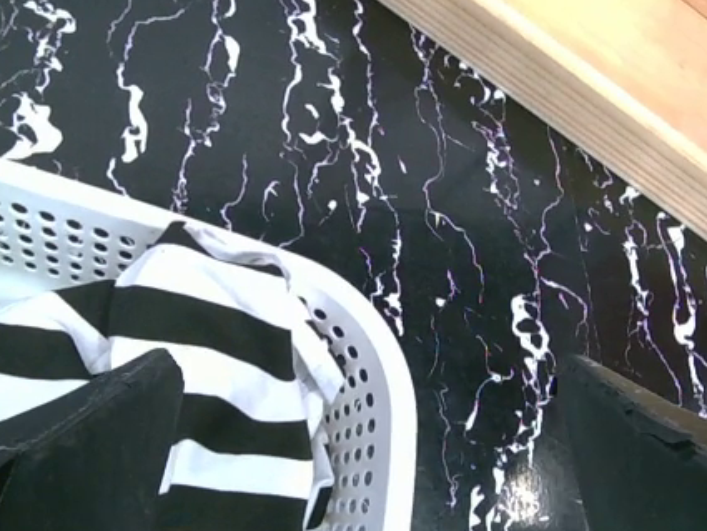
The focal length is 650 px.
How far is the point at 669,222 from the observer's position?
48.3cm

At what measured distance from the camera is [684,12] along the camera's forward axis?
57.2 centimetres

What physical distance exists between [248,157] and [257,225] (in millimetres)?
45

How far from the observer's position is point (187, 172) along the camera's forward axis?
0.39 meters

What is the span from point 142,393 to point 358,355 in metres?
0.18

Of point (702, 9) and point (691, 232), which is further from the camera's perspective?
point (702, 9)

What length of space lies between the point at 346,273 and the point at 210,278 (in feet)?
0.52

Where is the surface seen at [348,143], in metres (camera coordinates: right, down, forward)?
(-0.003, -0.079, 0.425)

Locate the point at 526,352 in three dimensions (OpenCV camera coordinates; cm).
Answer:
(11.0, 5.5, 40.8)

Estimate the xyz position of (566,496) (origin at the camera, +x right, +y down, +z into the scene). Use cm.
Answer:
(12.8, 13.9, 38.0)

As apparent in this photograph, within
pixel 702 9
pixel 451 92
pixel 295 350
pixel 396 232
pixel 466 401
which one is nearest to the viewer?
pixel 295 350

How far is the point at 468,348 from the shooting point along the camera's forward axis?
0.40 metres

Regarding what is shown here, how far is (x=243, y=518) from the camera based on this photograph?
265mm

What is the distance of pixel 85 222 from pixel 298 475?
0.464 ft

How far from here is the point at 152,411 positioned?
0.423ft

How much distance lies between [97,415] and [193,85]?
13.34 inches

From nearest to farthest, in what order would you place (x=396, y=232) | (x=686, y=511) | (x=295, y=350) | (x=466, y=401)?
1. (x=686, y=511)
2. (x=295, y=350)
3. (x=466, y=401)
4. (x=396, y=232)

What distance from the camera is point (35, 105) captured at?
0.38 meters

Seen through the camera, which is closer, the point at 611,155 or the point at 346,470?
the point at 346,470

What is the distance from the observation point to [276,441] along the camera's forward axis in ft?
0.87

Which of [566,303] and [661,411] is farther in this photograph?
[566,303]

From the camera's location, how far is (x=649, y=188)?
478 mm

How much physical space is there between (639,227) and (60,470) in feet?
1.51
